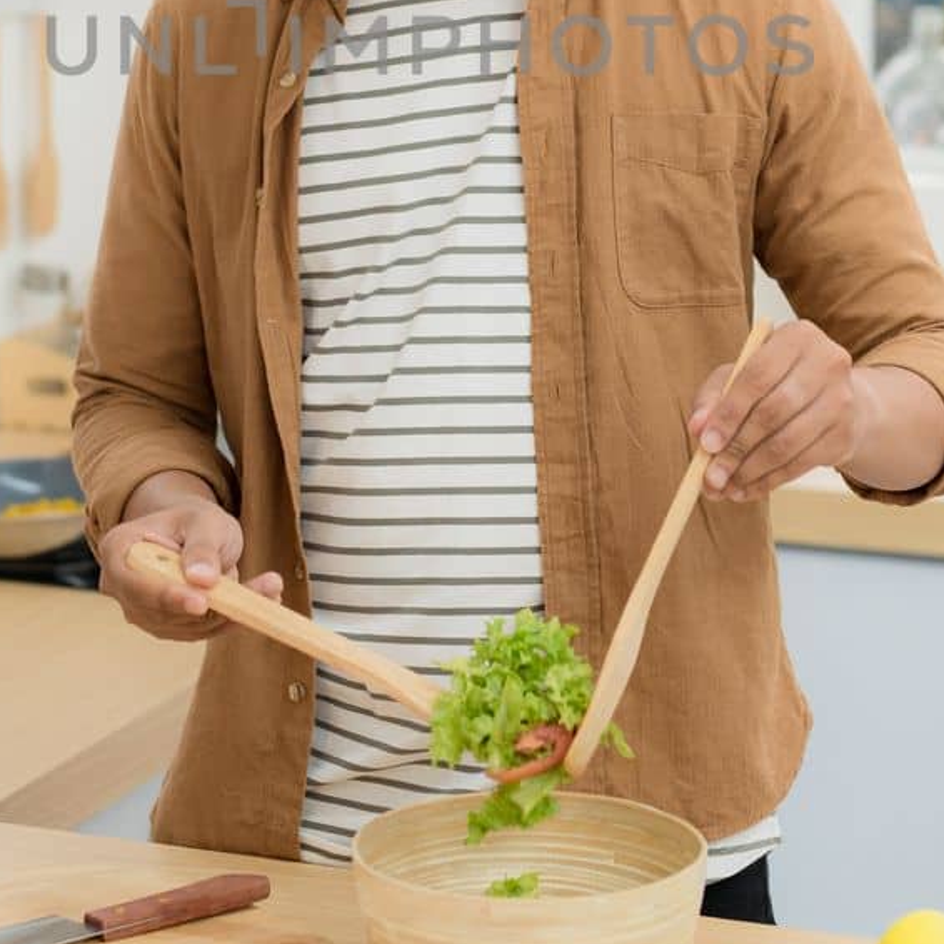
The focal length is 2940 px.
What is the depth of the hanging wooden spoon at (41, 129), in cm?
356.4
